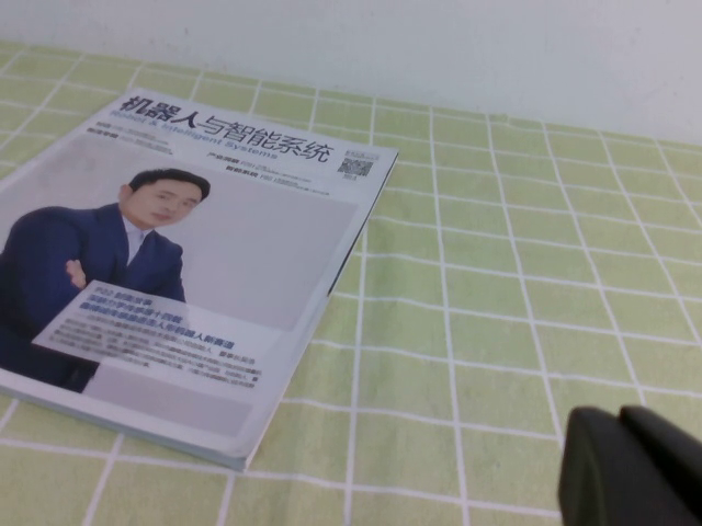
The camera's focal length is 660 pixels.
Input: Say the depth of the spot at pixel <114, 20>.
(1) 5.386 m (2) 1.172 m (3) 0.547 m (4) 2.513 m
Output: (3)
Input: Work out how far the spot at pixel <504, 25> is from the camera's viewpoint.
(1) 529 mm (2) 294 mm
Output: (1)
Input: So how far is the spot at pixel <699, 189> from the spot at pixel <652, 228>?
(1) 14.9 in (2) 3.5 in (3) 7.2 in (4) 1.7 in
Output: (2)
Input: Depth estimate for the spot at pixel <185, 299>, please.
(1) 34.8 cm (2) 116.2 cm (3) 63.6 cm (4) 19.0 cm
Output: (1)
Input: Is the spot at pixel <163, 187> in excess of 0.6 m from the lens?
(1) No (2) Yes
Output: (1)
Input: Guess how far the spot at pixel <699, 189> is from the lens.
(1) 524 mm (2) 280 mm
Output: (1)
